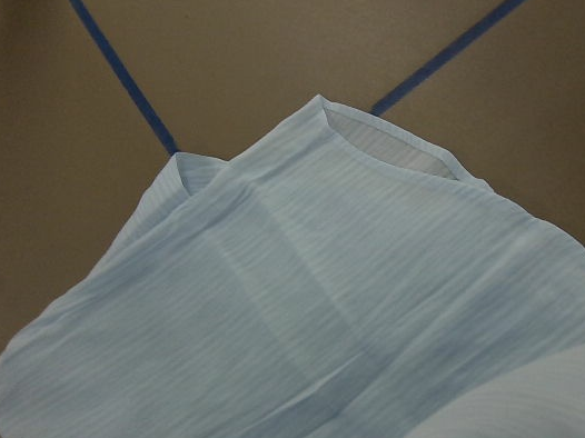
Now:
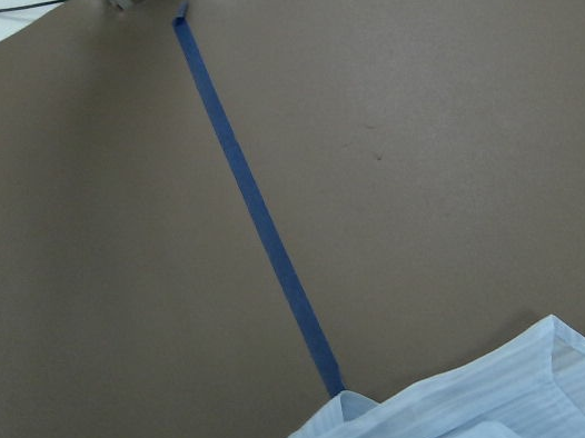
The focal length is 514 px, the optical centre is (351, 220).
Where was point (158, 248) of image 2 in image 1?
[61, 105]
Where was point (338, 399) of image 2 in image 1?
[174, 157]
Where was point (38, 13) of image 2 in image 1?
out of view
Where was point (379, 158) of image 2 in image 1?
[188, 16]
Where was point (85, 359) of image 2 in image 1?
[27, 178]
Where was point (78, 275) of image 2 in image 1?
[15, 134]
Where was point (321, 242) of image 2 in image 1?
[158, 74]
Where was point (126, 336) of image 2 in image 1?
[49, 158]
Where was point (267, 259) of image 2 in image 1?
[126, 93]
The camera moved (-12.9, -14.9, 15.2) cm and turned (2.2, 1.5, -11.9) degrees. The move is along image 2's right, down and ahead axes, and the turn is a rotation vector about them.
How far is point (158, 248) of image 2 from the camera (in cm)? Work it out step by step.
Match in image 1: (61, 105)
Lens distortion: small
Without the rotation = (61, 105) rotated by (-2.2, -1.5, 11.9) degrees = (74, 65)
Parallax in y = 65 - 248 = -183 px
Pixels from centre = 65 - 220 = -155 px
Depth = (focal length * move down - pixels from centre * move ahead) / parallax = (514 * (-14.9) - (-155) * 15.2) / (-183) = (-7658.6 - (-2356)) / (-183) = -5302.6 / (-183) = 29.0 cm
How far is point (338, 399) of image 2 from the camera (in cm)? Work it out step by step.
Match in image 1: (174, 157)
Lens distortion: small
Without the rotation = (174, 157) rotated by (-2.2, -1.5, 11.9) degrees = (175, 140)
Parallax in y = 140 - 399 = -259 px
Pixels from centre = 140 - 220 = -80 px
Depth = (focal length * move down - pixels from centre * move ahead) / parallax = (514 * (-14.9) - (-80) * 15.2) / (-259) = (-7658.6 - (-1216)) / (-259) = -6442.6 / (-259) = 24.9 cm
